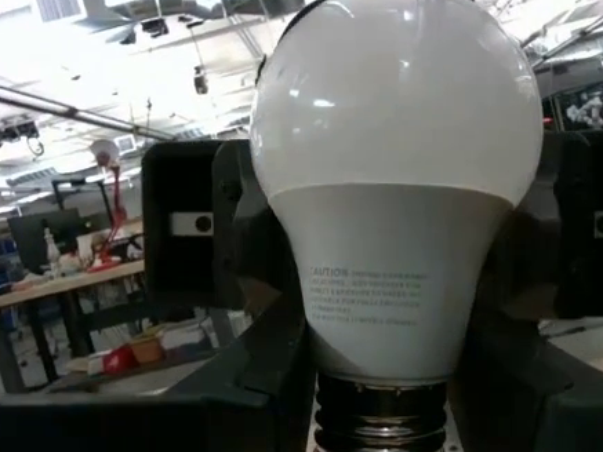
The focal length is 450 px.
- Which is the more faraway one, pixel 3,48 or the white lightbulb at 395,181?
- pixel 3,48
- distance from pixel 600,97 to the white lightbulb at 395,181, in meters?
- around 5.37 m
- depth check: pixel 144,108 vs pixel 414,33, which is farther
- pixel 144,108
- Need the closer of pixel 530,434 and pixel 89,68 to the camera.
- pixel 530,434
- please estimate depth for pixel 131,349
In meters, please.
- around 2.55 m
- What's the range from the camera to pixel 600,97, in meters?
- around 4.30 m
